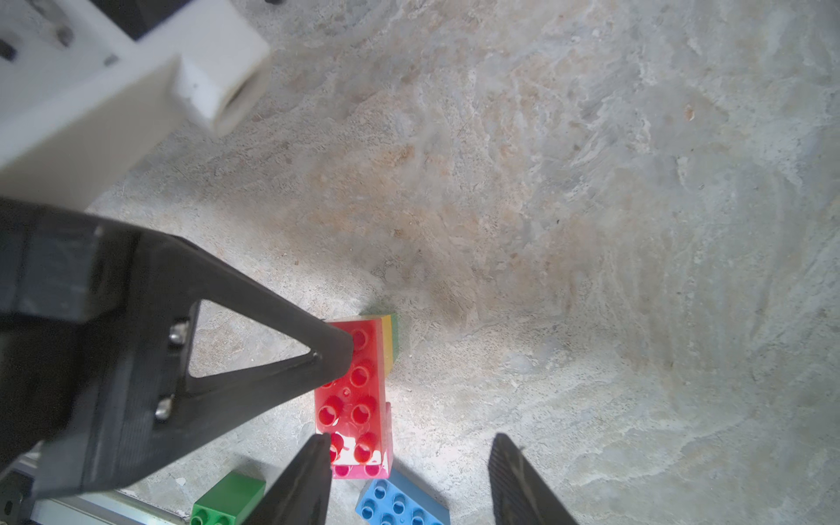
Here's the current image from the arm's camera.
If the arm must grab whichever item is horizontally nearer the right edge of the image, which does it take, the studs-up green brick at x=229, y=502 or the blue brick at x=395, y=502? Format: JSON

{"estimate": "the blue brick"}

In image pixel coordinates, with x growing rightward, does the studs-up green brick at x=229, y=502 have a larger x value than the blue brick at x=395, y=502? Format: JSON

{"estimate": "no"}

